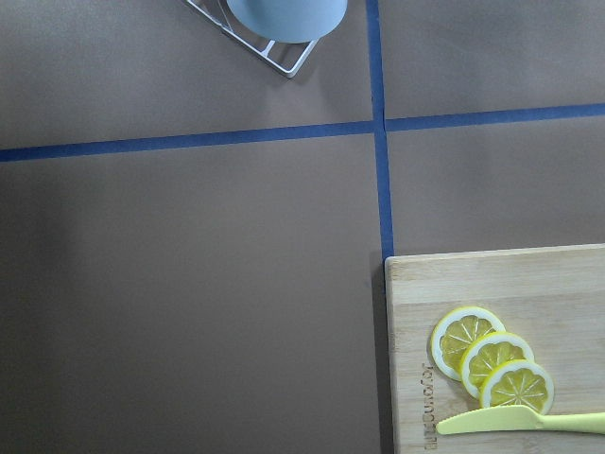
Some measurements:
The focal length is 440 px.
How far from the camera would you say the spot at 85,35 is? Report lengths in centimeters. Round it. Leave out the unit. 35
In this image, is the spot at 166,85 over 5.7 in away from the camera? Yes.
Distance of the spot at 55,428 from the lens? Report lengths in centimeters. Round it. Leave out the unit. 36
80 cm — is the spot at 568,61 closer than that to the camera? Yes.
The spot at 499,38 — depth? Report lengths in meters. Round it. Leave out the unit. 0.35
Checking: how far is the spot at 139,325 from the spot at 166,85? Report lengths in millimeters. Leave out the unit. 195
